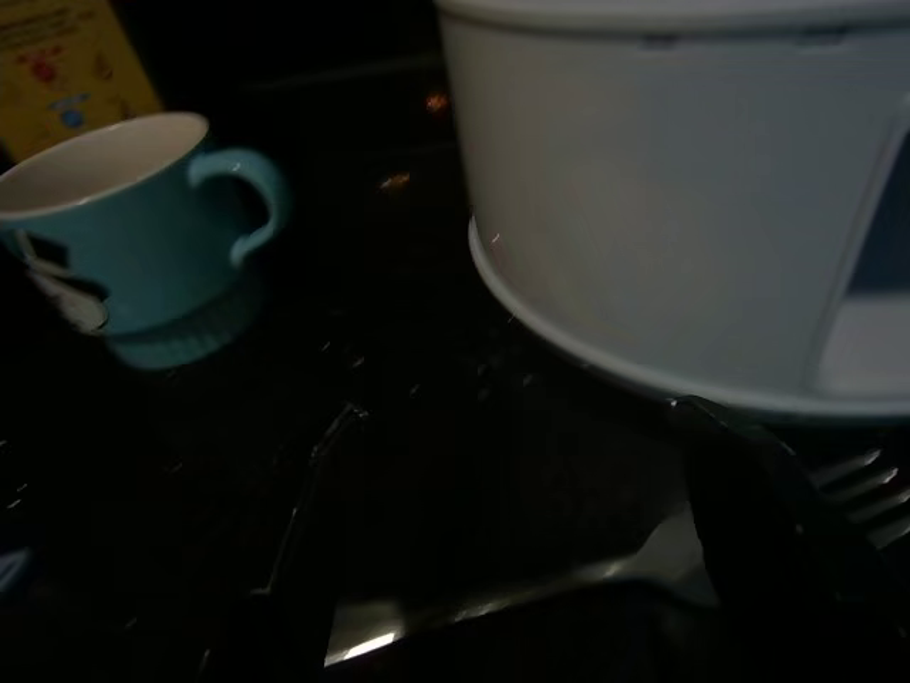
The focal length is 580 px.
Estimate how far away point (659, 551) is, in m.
0.146
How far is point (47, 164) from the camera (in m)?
0.224
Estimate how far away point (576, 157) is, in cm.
14.3
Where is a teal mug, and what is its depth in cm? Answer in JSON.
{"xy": [137, 215], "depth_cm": 19.4}
